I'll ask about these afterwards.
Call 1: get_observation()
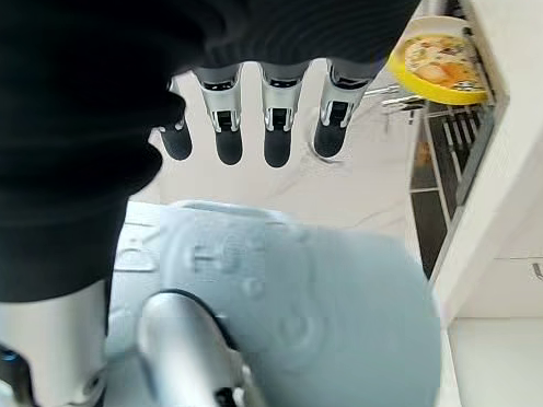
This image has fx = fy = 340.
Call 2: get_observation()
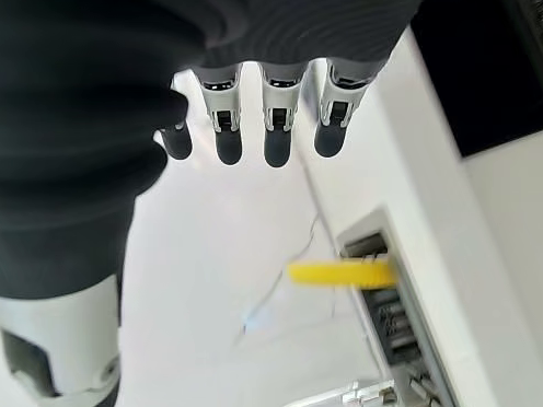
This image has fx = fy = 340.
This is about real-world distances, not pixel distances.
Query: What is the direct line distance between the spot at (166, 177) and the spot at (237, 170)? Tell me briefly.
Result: About 187 mm.
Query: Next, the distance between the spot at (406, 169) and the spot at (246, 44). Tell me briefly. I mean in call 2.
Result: I'd say 254 mm.
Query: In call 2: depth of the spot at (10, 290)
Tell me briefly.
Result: Around 57 mm.
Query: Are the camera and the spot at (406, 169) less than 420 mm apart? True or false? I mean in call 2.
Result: True
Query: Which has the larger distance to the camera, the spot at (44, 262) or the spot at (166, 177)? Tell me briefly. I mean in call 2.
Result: The spot at (166, 177) is deeper.
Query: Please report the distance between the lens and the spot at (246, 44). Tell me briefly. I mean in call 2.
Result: Roughly 86 mm from the viewpoint.
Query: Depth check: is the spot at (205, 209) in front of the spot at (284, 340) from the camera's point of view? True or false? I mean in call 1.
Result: False
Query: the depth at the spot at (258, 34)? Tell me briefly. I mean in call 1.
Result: 79 mm or so.
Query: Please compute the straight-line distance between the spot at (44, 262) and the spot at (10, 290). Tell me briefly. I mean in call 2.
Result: I'd say 8 mm.
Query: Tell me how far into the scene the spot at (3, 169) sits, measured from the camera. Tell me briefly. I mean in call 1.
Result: It's 48 mm away.
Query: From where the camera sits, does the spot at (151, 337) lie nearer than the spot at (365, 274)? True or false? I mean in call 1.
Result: True
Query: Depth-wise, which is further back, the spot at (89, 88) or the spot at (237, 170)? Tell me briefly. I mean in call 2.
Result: The spot at (237, 170) is more distant.
